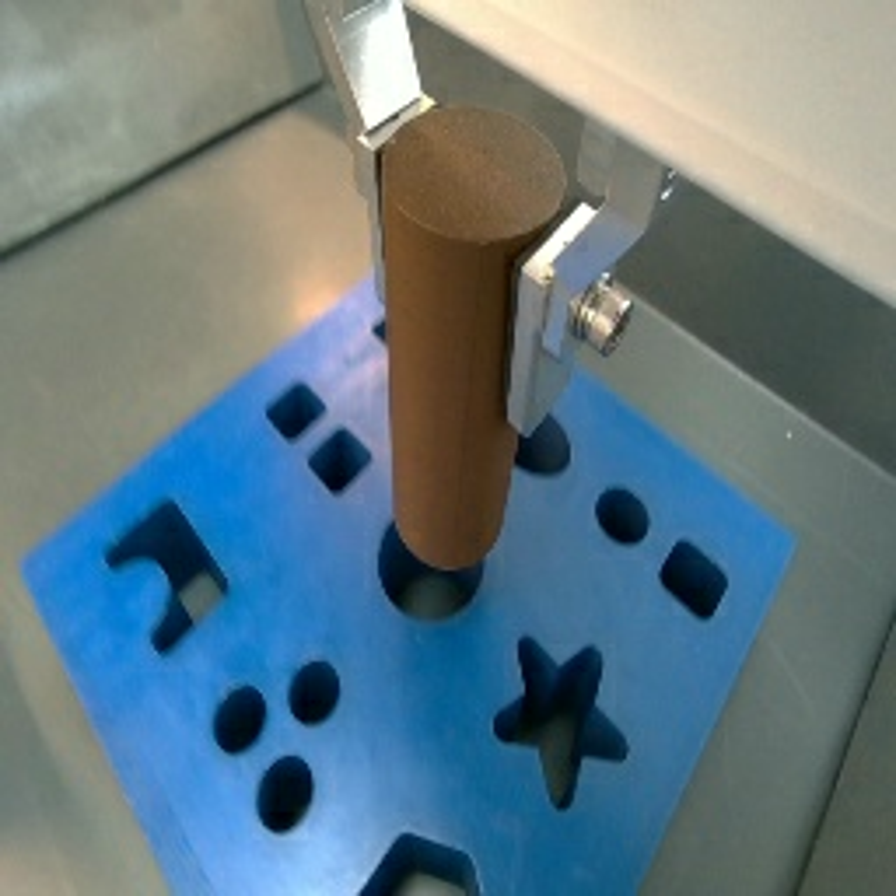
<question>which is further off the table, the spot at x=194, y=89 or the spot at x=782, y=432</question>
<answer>The spot at x=194, y=89</answer>
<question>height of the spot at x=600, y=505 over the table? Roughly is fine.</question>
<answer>~4 cm</answer>
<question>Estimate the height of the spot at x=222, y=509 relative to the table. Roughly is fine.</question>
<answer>~5 cm</answer>
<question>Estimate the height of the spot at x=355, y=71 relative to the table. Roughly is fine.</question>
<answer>~19 cm</answer>
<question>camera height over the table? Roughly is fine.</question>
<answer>~24 cm</answer>
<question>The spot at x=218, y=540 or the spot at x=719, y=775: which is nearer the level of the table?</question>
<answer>The spot at x=719, y=775</answer>
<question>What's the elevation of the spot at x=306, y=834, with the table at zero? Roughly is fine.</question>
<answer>~5 cm</answer>
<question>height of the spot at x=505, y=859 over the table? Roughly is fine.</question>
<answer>~5 cm</answer>
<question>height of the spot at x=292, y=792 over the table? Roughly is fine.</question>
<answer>~3 cm</answer>
